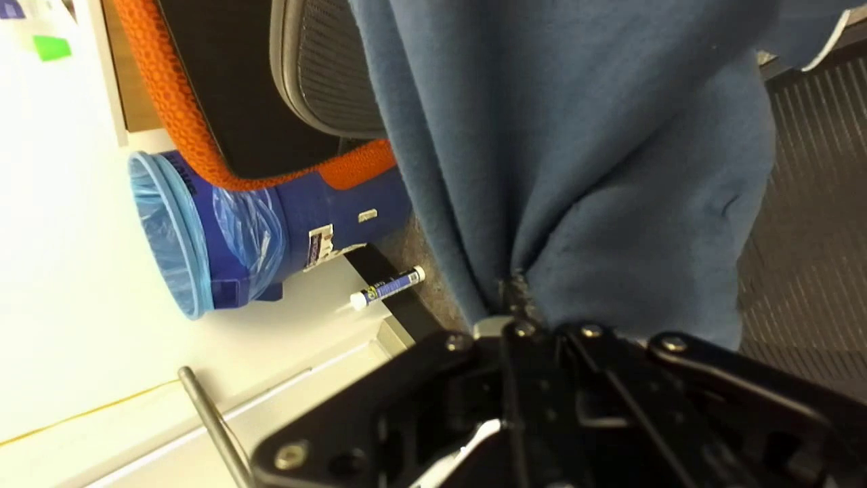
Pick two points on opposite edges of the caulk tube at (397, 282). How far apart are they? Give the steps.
Real size: about 29.9 cm
Edge pixels: (350, 304), (424, 271)
Size in the image = sqrt((424 - 350)^2 + (304 - 271)^2) = 81 px
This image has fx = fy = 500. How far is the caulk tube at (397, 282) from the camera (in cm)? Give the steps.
Distance = focal length * real size / size in the image = 500 * 29.9 / 81 = 184.6 cm
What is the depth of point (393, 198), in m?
1.740
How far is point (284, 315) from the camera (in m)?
1.723
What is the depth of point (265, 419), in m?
1.625
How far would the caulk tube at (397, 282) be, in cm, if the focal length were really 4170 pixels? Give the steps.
Distance = focal length * real size / size in the image = 4170 * 29.9 / 81 = 1539.3 cm
